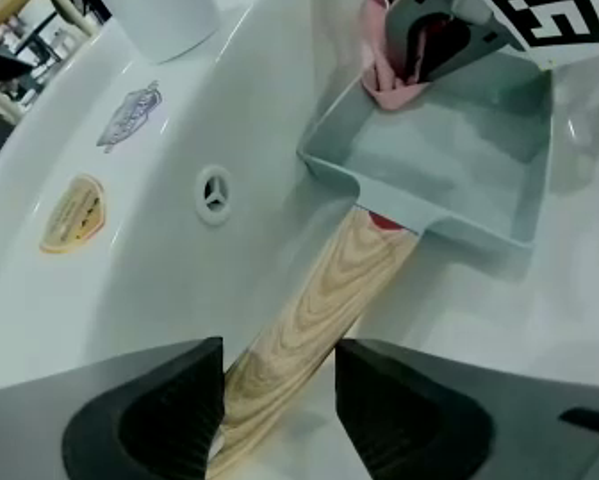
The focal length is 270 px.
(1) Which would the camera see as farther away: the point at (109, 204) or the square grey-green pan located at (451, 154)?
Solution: the square grey-green pan located at (451, 154)
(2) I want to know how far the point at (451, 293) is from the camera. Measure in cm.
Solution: around 17.3 centimeters
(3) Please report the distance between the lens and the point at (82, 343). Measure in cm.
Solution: around 7.4 centimeters
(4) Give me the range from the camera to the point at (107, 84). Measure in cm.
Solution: around 12.6 centimeters
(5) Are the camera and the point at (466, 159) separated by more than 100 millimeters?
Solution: yes
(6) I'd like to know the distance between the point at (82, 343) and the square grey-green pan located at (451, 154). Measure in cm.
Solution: around 25.2 centimeters
